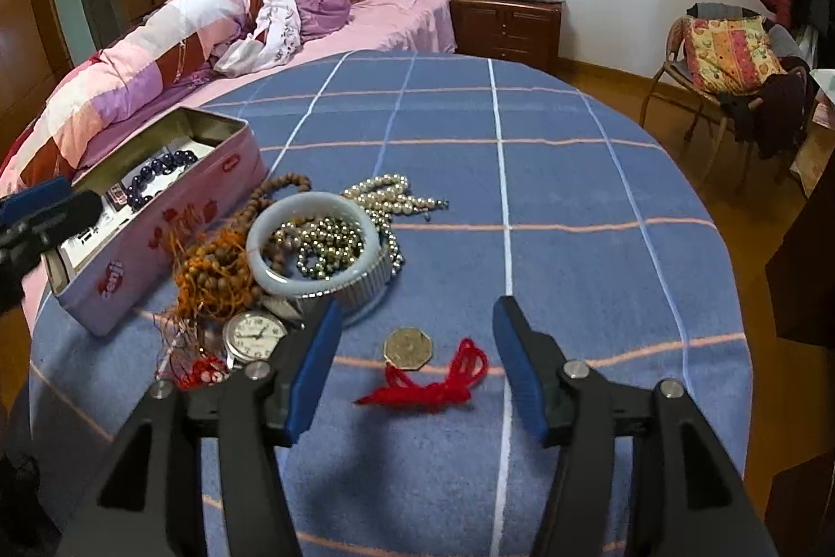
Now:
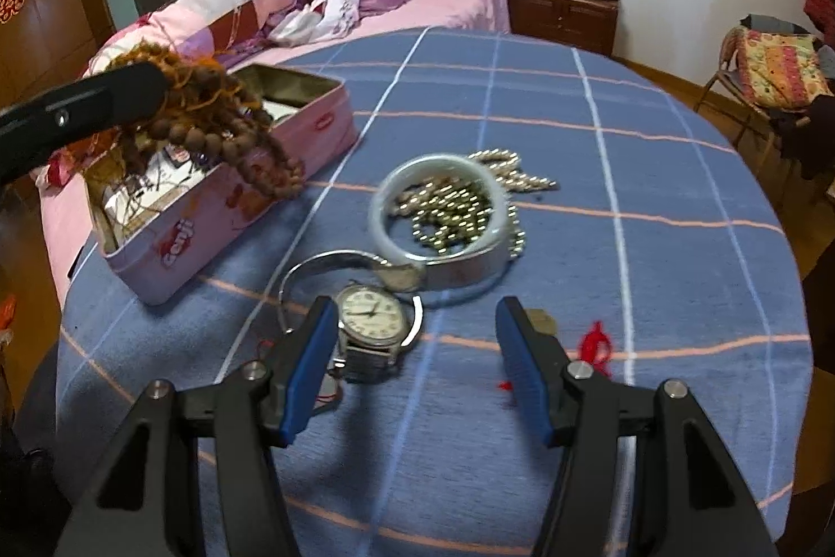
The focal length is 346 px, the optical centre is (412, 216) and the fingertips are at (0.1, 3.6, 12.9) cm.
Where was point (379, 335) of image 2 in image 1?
[264, 355]
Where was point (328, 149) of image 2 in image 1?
[239, 187]
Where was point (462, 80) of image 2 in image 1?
[371, 106]
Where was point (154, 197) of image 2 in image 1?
[98, 239]
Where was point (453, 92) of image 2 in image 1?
[360, 119]
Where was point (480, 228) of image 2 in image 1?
[355, 256]
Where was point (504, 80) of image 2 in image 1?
[413, 101]
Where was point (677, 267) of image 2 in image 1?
[574, 275]
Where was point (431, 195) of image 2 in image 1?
[314, 227]
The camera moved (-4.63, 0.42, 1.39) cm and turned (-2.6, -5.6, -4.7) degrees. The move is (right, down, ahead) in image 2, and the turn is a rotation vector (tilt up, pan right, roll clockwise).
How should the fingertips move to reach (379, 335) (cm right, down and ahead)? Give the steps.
Match in image 1: (264, 355)
Lens distortion: too large to triangulate
Depth ≈ 13.7 cm
Right of the camera ≈ -1.3 cm
Down from the camera ≈ 4.9 cm
Offset = (right, down, depth) − fingertips = (-1.3, 4.9, 13.7) − (0.1, 3.6, 12.9) = (-1.4, 1.3, 0.8) cm
If I closed now, would that point be between the fingertips? maybe
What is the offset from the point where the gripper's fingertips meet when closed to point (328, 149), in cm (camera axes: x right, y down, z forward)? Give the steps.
Match in image 1: (239, 187)
Lens distortion: too large to triangulate
Depth ≈ 23.8 cm
Right of the camera ≈ -5.9 cm
Down from the camera ≈ -4.8 cm
Offset = (right, down, depth) − fingertips = (-5.9, -4.8, 23.8) − (0.1, 3.6, 12.9) = (-6.0, -8.4, 10.9) cm
If I closed now, would that point be between the fingertips? no
